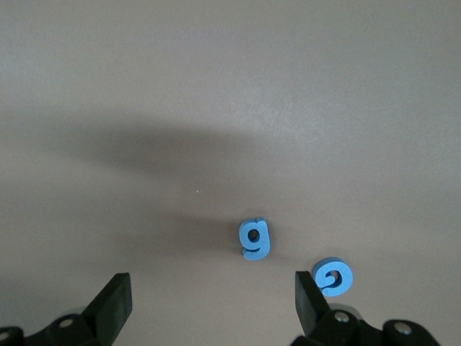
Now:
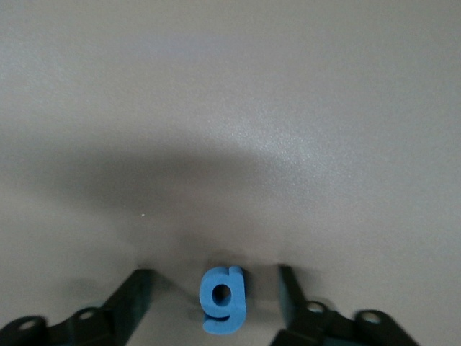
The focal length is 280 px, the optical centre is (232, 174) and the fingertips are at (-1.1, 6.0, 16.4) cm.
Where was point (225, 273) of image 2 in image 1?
[255, 222]
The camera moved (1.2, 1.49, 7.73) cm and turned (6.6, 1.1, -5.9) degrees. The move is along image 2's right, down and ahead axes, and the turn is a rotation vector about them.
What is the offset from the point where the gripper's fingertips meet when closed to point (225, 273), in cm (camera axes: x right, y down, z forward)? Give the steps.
In image 1: (255, 222)
Lens distortion: small
Without the rotation = (255, 222) rotated by (-6.6, -1.1, 5.9) degrees = (243, 258)
Disparity in x = 243 - 225 = 18 px
Pixels from centre = 243 - 232 = 11 px
Depth = (focal length * move right - pixels from centre * move ahead) / disparity = (280 * 1.2 - 11 * 7.73) / 18 = (336 - 85.03) / 18 = 250.97 / 18 = 13.9 cm
Right of the camera = (x - centre x) * depth / focal length = (225 - 232) * 13.9 / 280 = -0.3 cm
Down from the camera = (y - centre y) * depth / focal length = (273 - 174) * 13.9 / 280 = 4.9 cm
Offset = (right, down, depth) - fingertips = (-0.3, 4.9, 13.9) - (-1.1, 6.0, 16.4) = (0.8, -1.1, -2.5) cm
If I closed now, would that point be between the fingertips? maybe
